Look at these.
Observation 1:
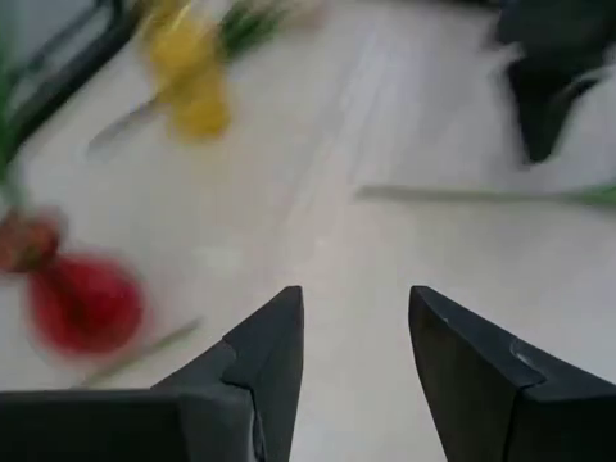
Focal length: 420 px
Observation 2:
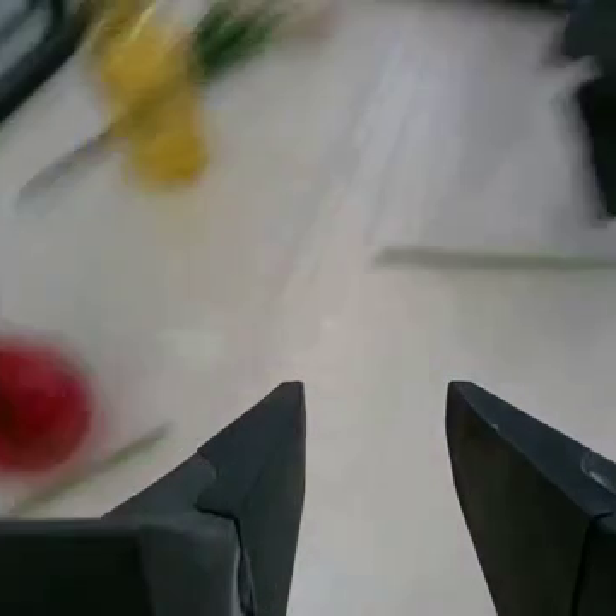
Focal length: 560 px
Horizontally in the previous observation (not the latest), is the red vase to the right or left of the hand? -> Left.
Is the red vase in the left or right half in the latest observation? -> Left.
